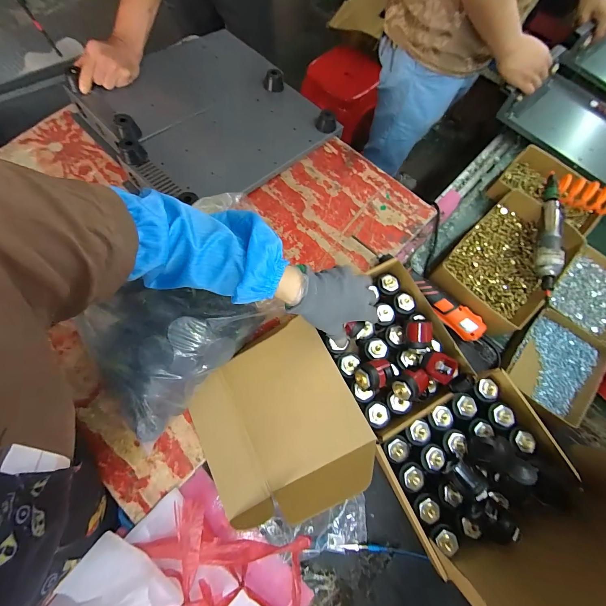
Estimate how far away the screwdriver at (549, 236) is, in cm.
56.6
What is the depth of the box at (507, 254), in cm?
59.7
